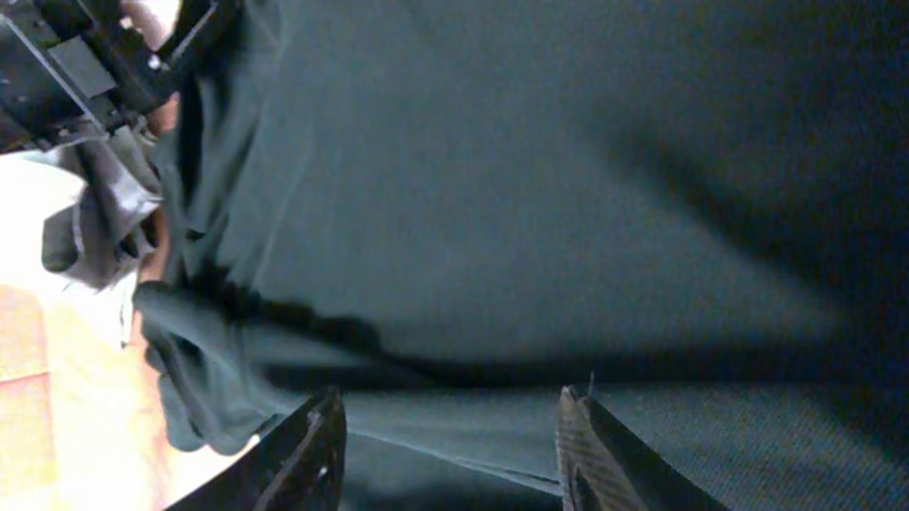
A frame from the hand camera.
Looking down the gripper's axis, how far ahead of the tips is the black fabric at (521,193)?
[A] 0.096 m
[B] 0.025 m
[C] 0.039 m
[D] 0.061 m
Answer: A
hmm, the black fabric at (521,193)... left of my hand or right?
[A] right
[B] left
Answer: A
